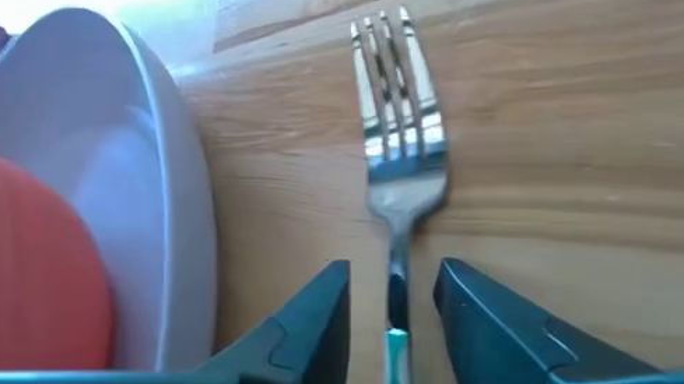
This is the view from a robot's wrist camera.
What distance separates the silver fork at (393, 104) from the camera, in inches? 5.0 inches.
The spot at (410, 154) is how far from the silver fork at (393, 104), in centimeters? 1.6 centimeters.
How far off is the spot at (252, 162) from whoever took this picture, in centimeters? 15.7 centimeters.
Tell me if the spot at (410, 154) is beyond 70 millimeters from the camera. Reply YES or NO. YES.
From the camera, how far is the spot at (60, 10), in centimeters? 18.4 centimeters.
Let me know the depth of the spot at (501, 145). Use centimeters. 10.8 centimeters.
